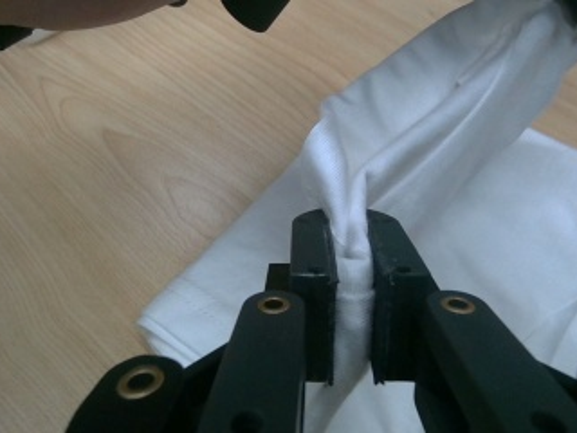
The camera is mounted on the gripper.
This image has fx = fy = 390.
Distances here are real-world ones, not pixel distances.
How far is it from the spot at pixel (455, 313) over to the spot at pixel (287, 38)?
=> 257 millimeters.
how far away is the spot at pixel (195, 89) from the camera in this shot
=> 254 millimeters.
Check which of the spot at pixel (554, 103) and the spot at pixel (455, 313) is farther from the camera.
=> The spot at pixel (554, 103).
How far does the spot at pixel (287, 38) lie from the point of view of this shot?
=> 277 millimeters.
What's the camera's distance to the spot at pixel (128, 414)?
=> 50 millimeters.
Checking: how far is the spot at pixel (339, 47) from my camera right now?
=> 270 millimeters.
